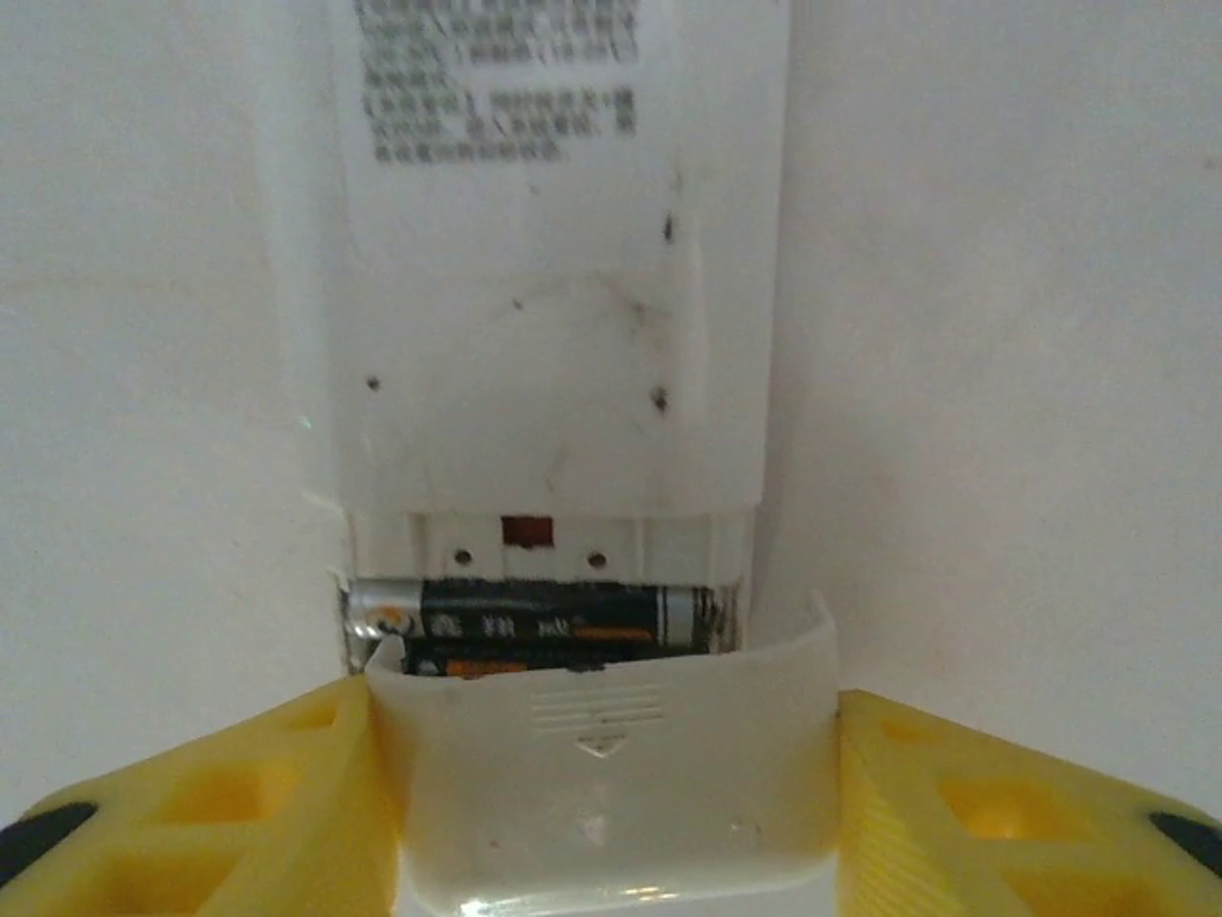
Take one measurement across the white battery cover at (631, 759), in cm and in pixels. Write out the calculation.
Real size: about 4.7 cm
Opposite edges: (402, 783), (834, 739)
Size in the image = sqrt((834 - 402)^2 + (783 - 739)^2) = 434 px
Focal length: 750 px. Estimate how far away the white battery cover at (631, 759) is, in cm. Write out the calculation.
Depth = focal length * real size / size in the image = 750 * 4.7 / 434 = 8.1 cm
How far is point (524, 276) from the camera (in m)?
0.07
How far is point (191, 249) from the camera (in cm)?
9.1
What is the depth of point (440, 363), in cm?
7.7
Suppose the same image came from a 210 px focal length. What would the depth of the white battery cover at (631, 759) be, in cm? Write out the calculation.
Depth = focal length * real size / size in the image = 210 * 4.7 / 434 = 2.3 cm
